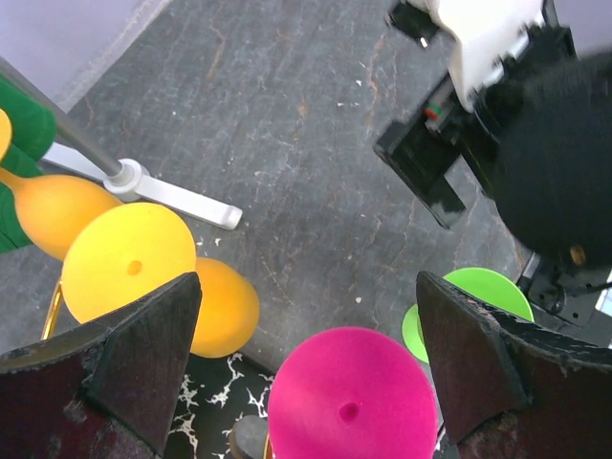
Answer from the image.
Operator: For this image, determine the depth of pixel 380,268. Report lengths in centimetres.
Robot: 47.2 centimetres
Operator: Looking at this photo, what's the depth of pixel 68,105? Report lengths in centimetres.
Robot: 59.8 centimetres
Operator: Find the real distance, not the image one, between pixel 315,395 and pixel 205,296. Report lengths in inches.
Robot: 5.0 inches
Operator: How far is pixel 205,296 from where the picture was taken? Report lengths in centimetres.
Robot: 26.8 centimetres
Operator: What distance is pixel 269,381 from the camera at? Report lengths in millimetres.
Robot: 426 millimetres
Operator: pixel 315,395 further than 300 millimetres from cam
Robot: no
